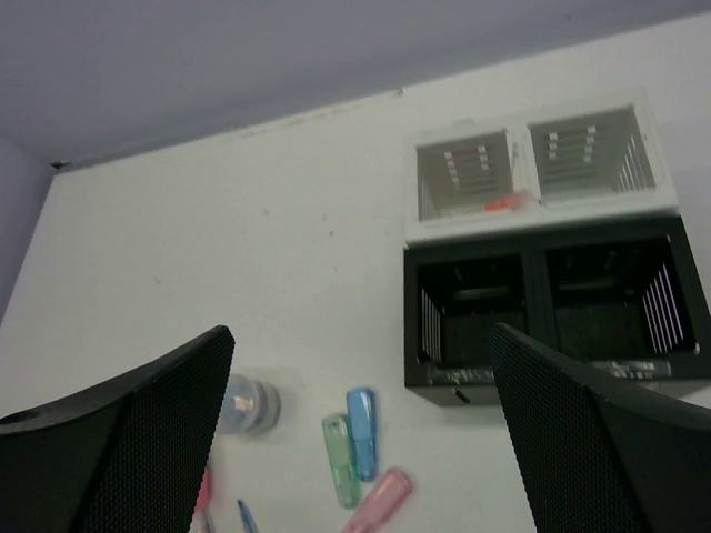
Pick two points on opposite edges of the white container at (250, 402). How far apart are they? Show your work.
Real span: about 5.3 cm
Edges: (244, 435), (257, 381)
Span in the image = sqrt((257 - 244)^2 + (435 - 381)^2) = 56 px
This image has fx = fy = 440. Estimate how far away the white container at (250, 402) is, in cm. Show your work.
Distance = focal length * real span / span in the image = 440 * 5.3 / 56 = 41.6 cm
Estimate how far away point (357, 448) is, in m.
0.414
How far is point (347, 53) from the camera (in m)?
0.584
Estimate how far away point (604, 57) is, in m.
0.499
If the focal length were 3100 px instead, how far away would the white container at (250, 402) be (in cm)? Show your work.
Distance = focal length * real span / span in the image = 3100 * 5.3 / 56 = 293.4 cm
